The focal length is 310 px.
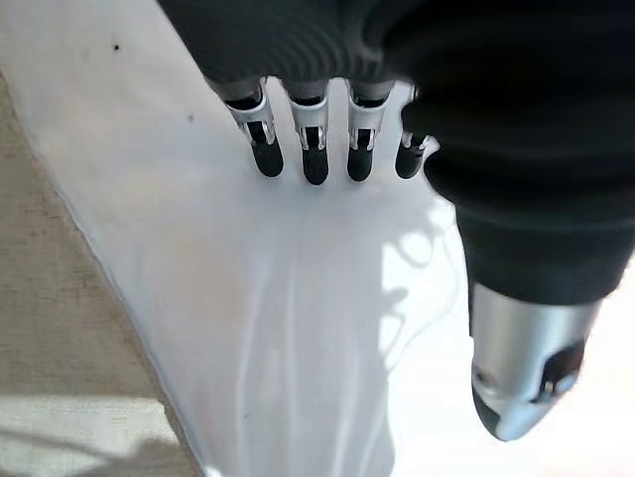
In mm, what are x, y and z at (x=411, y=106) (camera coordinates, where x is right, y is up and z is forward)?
(17, 30, 62)

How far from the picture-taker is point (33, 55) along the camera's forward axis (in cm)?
16.5

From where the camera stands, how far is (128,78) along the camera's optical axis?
0.17m

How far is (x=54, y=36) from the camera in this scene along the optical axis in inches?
6.56

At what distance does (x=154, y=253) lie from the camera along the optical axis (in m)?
0.17

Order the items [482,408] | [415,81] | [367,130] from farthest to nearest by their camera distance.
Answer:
[367,130]
[482,408]
[415,81]

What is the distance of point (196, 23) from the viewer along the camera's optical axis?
6.4 centimetres

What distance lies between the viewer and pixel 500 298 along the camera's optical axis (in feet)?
0.22

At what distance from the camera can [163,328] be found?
174 millimetres

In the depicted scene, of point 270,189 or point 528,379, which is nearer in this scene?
point 528,379

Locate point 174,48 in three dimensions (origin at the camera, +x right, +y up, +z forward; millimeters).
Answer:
(-84, 117, 175)

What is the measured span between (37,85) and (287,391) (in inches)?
8.46

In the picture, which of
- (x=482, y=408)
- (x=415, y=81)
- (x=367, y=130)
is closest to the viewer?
(x=415, y=81)

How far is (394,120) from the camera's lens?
181mm

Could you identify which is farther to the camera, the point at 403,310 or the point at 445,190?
the point at 403,310

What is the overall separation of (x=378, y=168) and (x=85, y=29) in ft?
0.59

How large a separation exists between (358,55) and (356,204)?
12.1 centimetres

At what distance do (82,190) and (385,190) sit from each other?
16.9cm

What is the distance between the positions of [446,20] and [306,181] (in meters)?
0.14

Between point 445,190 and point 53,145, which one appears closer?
point 445,190

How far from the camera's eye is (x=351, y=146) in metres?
0.16

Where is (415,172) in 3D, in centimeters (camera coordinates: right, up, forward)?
(4.9, 4.5, 16.8)

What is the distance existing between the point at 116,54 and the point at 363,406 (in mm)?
241
